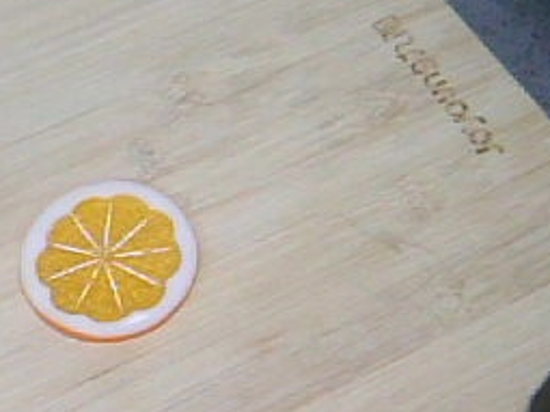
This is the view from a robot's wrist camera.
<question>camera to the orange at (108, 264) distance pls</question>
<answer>33.6 centimeters.</answer>
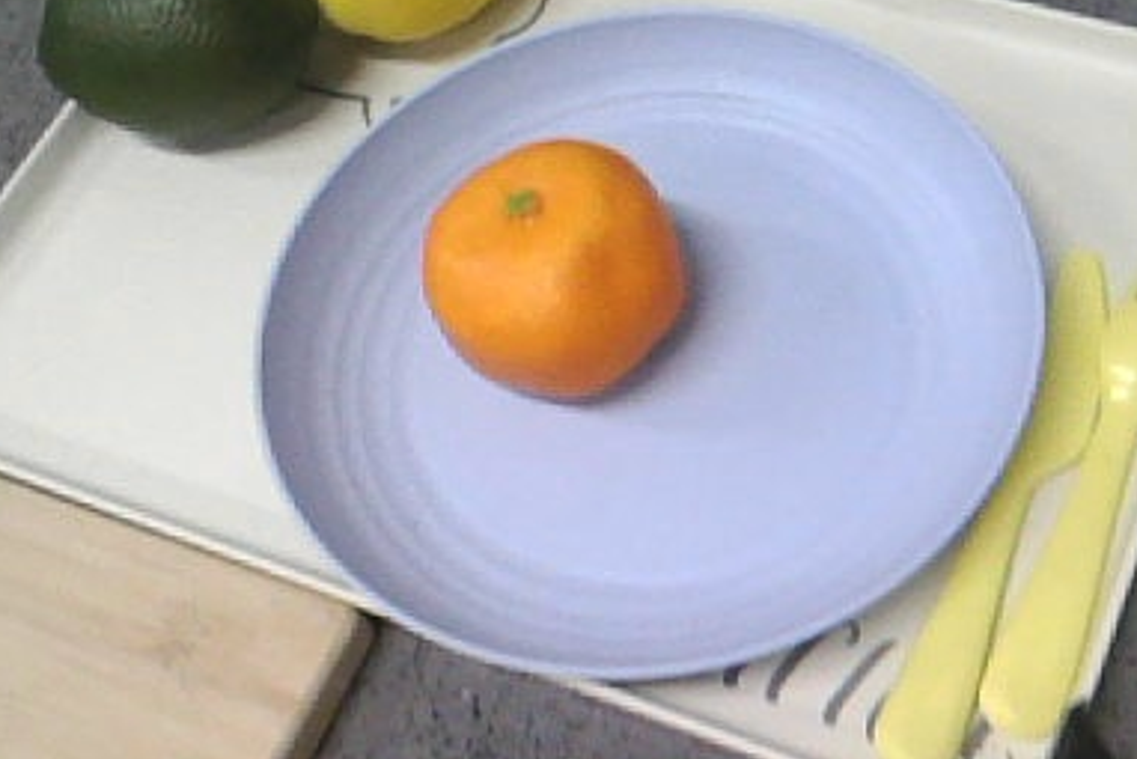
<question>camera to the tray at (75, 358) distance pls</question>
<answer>46.9 centimeters.</answer>
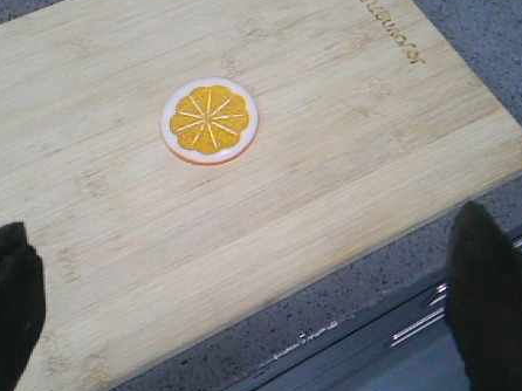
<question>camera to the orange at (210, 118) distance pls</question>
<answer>33.4 centimeters.</answer>
